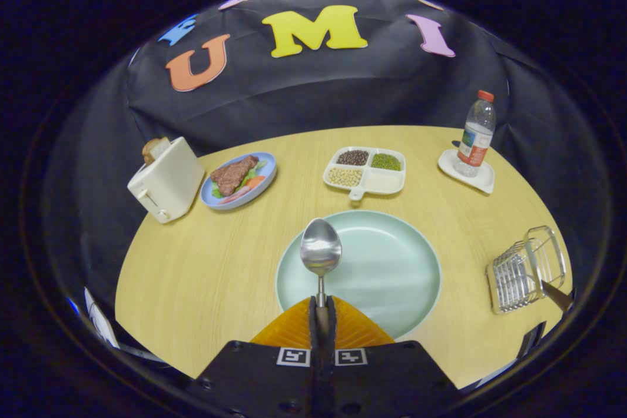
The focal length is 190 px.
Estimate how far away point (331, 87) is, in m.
0.54
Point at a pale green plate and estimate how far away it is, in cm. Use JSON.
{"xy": [385, 278], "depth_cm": 21.3}
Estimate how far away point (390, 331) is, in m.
0.16
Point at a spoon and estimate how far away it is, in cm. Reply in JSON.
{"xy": [319, 243], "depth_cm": 16.5}
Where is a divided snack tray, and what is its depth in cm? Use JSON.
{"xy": [382, 181], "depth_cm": 33.9}
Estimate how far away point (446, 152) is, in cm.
38.9
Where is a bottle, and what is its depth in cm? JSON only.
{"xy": [479, 146], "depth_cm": 25.4}
